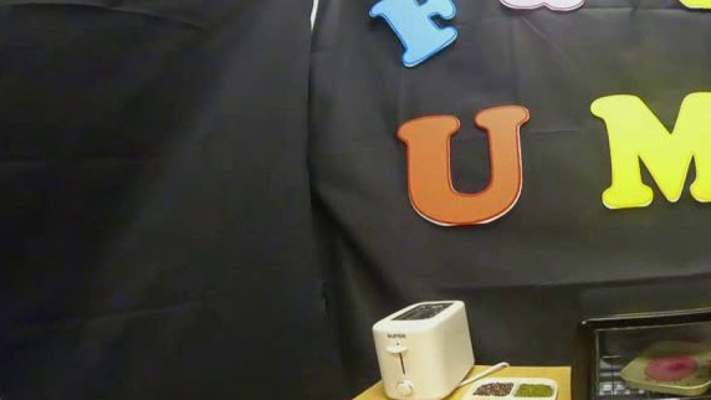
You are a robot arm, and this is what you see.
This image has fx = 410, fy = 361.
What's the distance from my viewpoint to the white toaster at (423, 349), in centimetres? I'd say 57.1 centimetres.
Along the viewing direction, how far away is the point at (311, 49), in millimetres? Its depth is about 1107 millimetres.
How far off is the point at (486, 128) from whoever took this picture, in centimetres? It's 85.2 centimetres away.
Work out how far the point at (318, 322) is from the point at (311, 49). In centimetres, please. About 84.7 centimetres.
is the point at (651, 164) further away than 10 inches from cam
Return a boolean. true
